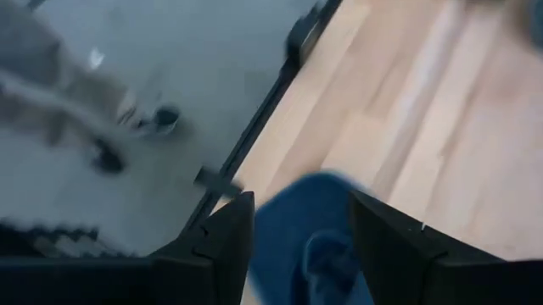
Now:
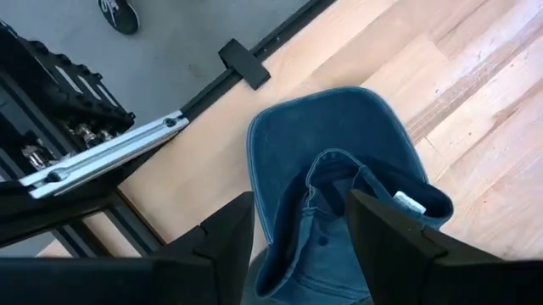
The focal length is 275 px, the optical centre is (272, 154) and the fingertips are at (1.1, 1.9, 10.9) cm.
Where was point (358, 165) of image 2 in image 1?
[345, 243]
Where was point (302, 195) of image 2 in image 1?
[306, 286]
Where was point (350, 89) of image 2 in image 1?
[313, 175]
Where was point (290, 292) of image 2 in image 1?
out of view
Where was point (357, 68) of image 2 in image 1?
[313, 155]
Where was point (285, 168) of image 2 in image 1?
[283, 263]
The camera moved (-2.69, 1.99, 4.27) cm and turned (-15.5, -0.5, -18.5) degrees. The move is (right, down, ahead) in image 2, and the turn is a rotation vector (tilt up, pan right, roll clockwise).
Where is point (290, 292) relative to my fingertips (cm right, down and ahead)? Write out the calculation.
Match in image 1: out of view, so can't triangulate
Depth ≈ 26.9 cm
Right of the camera ≈ 1.8 cm
Down from the camera ≈ 13.7 cm
From the fingertips = (right, down, depth) - fingertips = (1.8, 13.7, 26.9) - (1.1, 1.9, 10.9) = (0.7, 11.8, 16.0) cm
Between the fingers? no
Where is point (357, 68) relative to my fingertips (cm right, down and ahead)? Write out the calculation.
Match in image 1: (313, 155)
Lens distortion: small
With the camera's turn undone = (313, 155) rotated by (15.5, 0.5, 18.5) degrees = (326, 94)
Disparity in x = 326 - 357 = -31 px
Pixels from centre = 326 - 272 = 54 px
Depth = (focal length * move right - pixels from centre * move ahead) / disparity = (275 * (-2.69) - 54 * 4.27) / (-31) = (-739.75 - 230.58) / (-31) = -970.33 / (-31) = 31.3 cm
Right of the camera = (x - centre x) * depth / focal length = (357 - 272) * 31.3 / 275 = 9.7 cm
Down from the camera = (y - centre y) * depth / focal length = (68 - 154) * 31.3 / 275 = -9.8 cm
From the fingertips = (right, down, depth) - fingertips = (9.7, -9.8, 31.3) - (1.1, 1.9, 10.9) = (8.6, -11.7, 20.4) cm
Between the fingers? no
